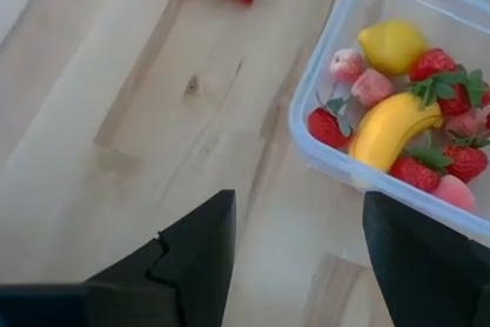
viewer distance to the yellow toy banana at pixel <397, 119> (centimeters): 27.1
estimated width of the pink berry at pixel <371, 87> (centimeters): 2.7
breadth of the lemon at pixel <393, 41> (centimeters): 4.6
